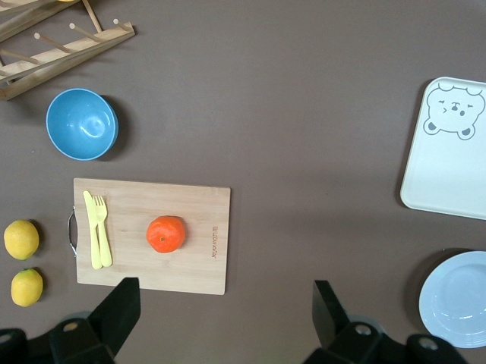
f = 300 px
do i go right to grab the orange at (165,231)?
no
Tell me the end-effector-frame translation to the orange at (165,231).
left by 5.7 in, down by 2.5 in and forward by 15.7 in
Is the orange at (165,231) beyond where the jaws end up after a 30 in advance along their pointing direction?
no
